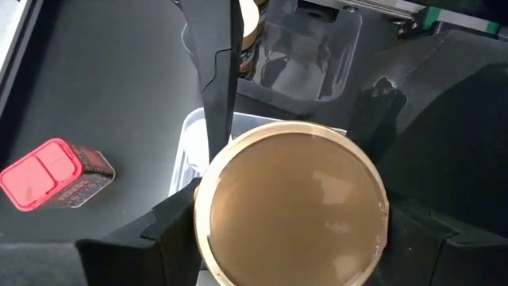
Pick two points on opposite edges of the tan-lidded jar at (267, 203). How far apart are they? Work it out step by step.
Real span ≈ 5.9 cm
Opposite edges: (194, 203), (388, 203)
Span in pixels = 388 − 194 = 194 px
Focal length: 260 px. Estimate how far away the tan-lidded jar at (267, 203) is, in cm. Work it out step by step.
Distance = focal length × real span ÷ span in pixels = 260 × 5.9 ÷ 194 = 7.9 cm
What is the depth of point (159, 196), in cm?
33.1
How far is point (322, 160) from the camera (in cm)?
8.0
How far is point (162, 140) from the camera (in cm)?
34.6
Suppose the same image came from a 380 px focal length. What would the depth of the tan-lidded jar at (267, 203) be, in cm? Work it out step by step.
Distance = focal length × real span ÷ span in pixels = 380 × 5.9 ÷ 194 = 11.6 cm
